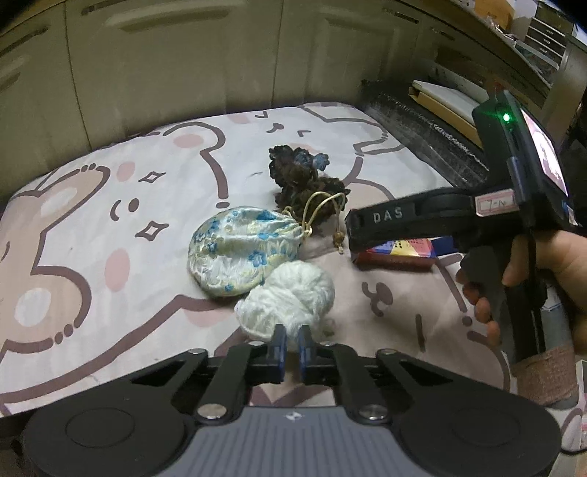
the floral drawstring pouch at x=235, y=253 depth: 215 mm
bear-print sheet pixel: x=110, y=228
white yarn ball in frame: YES
colourful box position in the image: x=400, y=251
